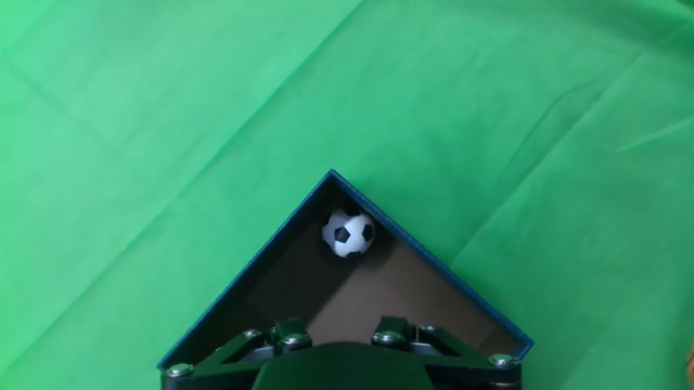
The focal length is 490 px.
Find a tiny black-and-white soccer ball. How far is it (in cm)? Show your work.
Pixel: (348, 228)
Opposite edges: (322, 232), (374, 232)
Size in pixels = 374 - 322 = 52 px
Actual size ~ 3.3 cm
Distance = focal length * actual size / size in pixels = 490 * 3.3 / 52 = 31.1 cm
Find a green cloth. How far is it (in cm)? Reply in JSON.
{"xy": [497, 109], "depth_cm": 35.7}
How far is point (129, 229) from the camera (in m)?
0.357
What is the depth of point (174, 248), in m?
0.354
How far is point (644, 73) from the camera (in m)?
0.356
